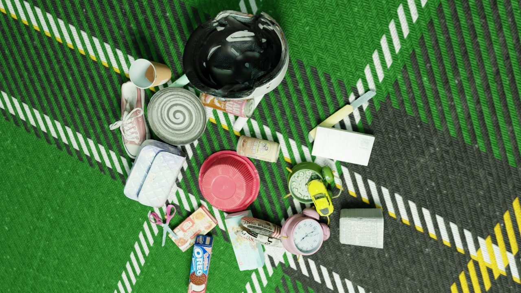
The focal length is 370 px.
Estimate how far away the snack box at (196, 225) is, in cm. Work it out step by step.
Edges: (175, 244), (211, 214)
Physical size ≈ 14.7 cm
Size in pixels = √((211 - 175)² + (244 - 214)²) = 47 px
Depth = focal length · physical size / size in pixels = 370 · 14.7 / 47 = 115.7 cm
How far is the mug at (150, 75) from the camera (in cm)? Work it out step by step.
Edges: (128, 73), (171, 73)
Physical size ≈ 12.0 cm
Size in pixels = 171 - 128 = 43 px
Depth = focal length · physical size / size in pixels = 370 · 12.0 / 43 = 103.3 cm
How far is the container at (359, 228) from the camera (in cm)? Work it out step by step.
Edges: (339, 228), (383, 228)
Physical size ≈ 12.4 cm
Size in pixels = 383 - 339 = 44 px
Depth = focal length · physical size / size in pixels = 370 · 12.4 / 44 = 104.3 cm
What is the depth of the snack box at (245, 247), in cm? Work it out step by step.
Edges: (236, 212), (254, 269)
Physical size ≈ 18.0 cm
Size in pixels = √((254 - 236)² + (269 - 212)²) = 60 px
Depth = focal length · physical size / size in pixels = 370 · 18.0 / 60 = 111.0 cm
